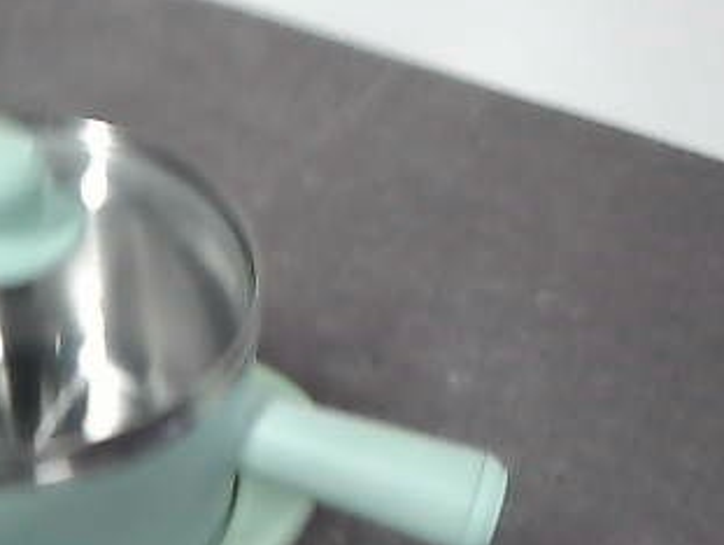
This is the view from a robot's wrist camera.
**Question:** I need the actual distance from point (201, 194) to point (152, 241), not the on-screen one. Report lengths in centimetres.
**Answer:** 2.7 cm

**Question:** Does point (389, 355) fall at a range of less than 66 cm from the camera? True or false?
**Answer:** True

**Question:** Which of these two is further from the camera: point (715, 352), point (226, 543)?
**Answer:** Point (715, 352)

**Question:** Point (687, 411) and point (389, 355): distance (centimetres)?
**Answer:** 14.5 cm

